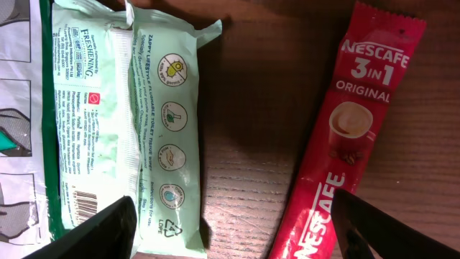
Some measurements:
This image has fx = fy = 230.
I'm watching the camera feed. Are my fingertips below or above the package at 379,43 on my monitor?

Below

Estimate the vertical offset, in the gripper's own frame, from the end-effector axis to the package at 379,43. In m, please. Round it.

Up 0.06 metres

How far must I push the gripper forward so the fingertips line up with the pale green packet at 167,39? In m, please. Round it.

0.03 metres

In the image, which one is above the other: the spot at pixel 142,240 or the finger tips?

The finger tips

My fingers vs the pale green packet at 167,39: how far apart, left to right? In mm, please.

Left 24 millimetres

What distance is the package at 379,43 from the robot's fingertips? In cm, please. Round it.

10 centimetres

